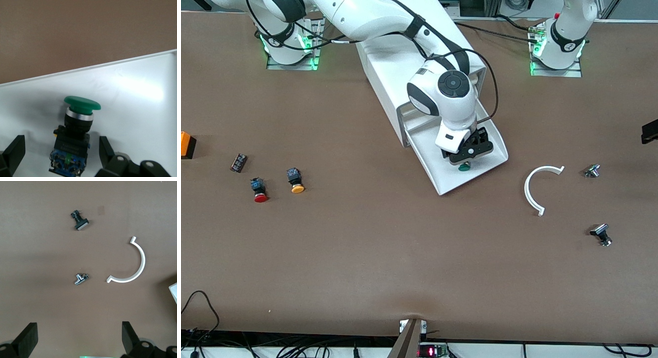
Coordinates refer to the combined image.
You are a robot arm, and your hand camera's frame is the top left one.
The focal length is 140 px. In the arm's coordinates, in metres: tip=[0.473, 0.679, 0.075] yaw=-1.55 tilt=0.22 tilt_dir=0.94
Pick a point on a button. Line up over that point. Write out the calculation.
Button: pixel (76, 129)
Spot straight below the gripper: (63, 141)
Offset right in the picture ≈ 0.017 m
Offset up in the picture ≈ 0.017 m
Picture right, in the arm's axes = (cos(yaw), sin(yaw)) = (cos(-1.55), sin(-1.55)) = (0.021, -1.000)
Picture up, in the arm's axes = (-sin(yaw), cos(yaw)) = (1.000, 0.021)
Move = offset right × picture right + offset up × picture up = 0.017 × (0.021, -1.000) + 0.017 × (1.000, 0.021) = (0.017, -0.017) m
Target = tip + move = (0.473, 0.679) + (0.017, -0.017) = (0.490, 0.662) m
Distance to move = √(0.017² + (-0.017)²) = 0.024 m
Lined up before moving (within 0.02 m)? 0.024 ≥ 0.02, so no
